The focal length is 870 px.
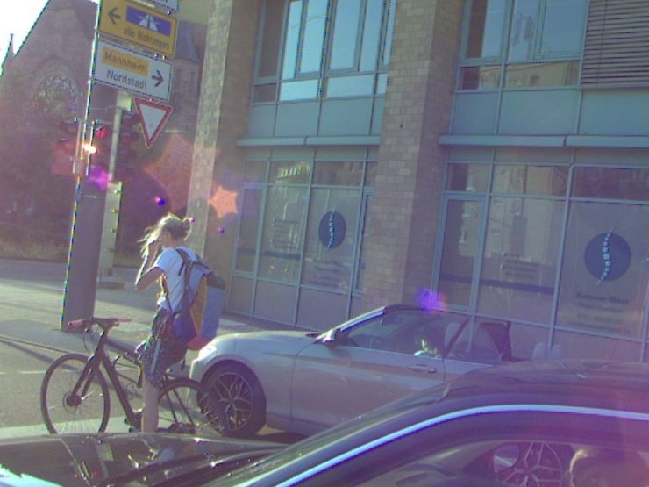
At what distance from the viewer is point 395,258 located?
1461 centimetres

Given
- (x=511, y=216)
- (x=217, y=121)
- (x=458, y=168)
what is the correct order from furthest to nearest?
(x=217, y=121)
(x=458, y=168)
(x=511, y=216)

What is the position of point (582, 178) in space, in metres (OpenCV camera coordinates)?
(4.40, -1.07, 15.06)

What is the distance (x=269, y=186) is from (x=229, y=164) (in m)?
1.11

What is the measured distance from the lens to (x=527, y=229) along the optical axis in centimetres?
1395

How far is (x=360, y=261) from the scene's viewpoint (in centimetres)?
1610

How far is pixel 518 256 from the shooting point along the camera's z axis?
1397cm

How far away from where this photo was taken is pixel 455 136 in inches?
577

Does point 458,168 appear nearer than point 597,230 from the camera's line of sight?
No

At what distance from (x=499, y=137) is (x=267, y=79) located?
6551mm

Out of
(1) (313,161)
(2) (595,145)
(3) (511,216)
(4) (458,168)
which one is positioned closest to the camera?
(2) (595,145)

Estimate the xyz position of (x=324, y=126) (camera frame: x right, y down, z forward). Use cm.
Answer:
(-2, -220, 1707)

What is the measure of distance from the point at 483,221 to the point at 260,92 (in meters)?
6.86

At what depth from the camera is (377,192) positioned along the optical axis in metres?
15.0

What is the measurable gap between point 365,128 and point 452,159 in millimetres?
2097

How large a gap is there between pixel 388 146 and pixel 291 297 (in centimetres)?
394

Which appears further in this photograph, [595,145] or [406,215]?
[406,215]

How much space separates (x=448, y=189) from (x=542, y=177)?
1.85 metres

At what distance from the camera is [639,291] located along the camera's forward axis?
42.1ft

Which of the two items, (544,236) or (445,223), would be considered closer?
(544,236)

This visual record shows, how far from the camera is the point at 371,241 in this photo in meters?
14.9

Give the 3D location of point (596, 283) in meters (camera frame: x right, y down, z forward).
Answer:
(4.08, 0.59, 13.18)

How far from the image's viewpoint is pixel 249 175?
18.9 meters
